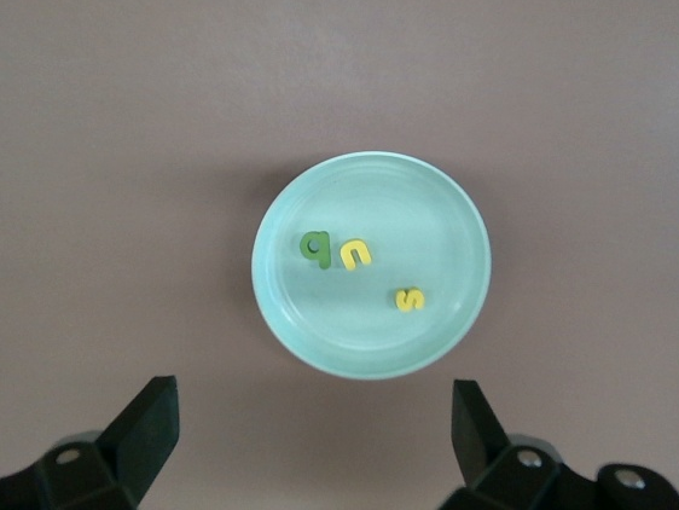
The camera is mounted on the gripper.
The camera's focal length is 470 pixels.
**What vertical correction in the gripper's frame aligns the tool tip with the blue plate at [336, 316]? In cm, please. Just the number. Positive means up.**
-5.3

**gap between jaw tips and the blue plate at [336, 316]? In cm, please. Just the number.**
25.3

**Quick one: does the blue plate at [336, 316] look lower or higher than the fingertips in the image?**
higher

